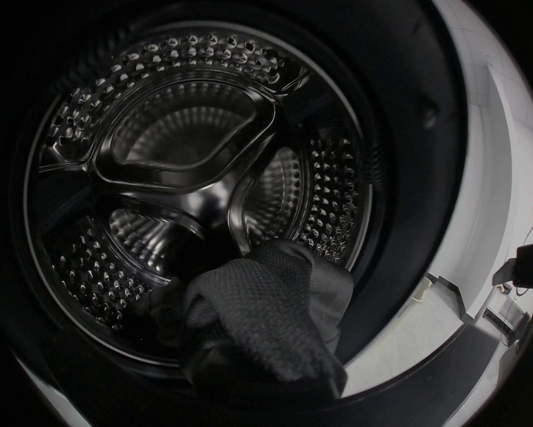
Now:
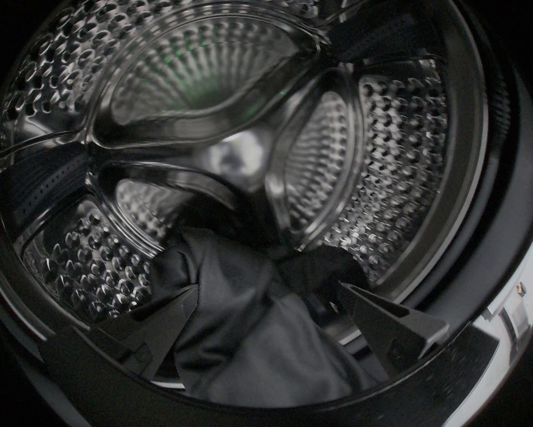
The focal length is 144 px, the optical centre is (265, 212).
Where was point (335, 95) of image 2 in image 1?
[288, 148]
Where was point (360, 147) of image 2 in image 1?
[308, 188]
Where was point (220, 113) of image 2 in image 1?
[195, 169]
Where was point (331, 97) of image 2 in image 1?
[284, 151]
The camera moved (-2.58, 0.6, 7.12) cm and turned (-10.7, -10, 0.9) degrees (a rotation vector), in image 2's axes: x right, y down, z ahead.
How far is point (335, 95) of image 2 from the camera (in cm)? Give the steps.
In image 1: (288, 148)
Lens distortion: too large to triangulate
Depth ≈ 19.2 cm
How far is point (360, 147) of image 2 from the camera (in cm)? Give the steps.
In image 1: (308, 188)
Lens distortion: too large to triangulate
Depth ≈ 24.0 cm
